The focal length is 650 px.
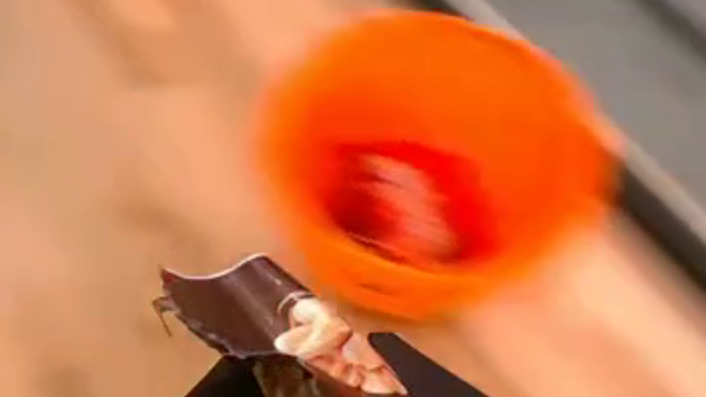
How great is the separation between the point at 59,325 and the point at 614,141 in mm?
367

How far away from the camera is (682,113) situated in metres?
1.587

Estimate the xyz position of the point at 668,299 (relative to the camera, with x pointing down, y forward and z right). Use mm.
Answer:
(61, 405, 184)

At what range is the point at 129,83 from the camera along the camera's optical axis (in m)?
0.465

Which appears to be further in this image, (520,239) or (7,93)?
(7,93)

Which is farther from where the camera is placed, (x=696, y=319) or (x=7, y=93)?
(x=7, y=93)

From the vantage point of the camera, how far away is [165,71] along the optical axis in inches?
18.57

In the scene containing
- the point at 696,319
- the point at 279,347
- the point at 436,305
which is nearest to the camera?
the point at 279,347

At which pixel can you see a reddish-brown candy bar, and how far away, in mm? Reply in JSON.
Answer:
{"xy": [293, 329], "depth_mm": 81}

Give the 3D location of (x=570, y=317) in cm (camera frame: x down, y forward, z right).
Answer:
(7.1, 39.6, 12.6)

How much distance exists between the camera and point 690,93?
1.618 meters

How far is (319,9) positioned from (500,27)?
0.132 metres

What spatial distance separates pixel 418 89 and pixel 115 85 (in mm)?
226

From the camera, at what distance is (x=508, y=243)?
362 mm

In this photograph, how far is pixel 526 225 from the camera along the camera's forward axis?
34.8 centimetres

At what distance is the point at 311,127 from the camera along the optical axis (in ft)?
1.101

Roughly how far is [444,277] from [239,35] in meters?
0.292

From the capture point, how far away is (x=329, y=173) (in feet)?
1.157
